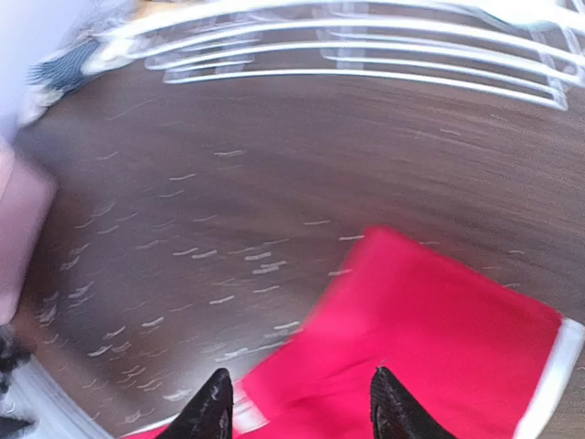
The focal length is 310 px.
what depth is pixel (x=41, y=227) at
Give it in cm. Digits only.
30.8
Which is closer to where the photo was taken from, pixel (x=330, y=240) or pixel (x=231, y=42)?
pixel (x=330, y=240)
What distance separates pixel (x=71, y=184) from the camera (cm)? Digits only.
30.7
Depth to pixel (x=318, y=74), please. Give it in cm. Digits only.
25.5
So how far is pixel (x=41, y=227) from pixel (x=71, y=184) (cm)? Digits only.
7.9
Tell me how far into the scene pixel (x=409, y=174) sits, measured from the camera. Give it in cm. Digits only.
21.5
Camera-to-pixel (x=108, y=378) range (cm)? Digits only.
23.5
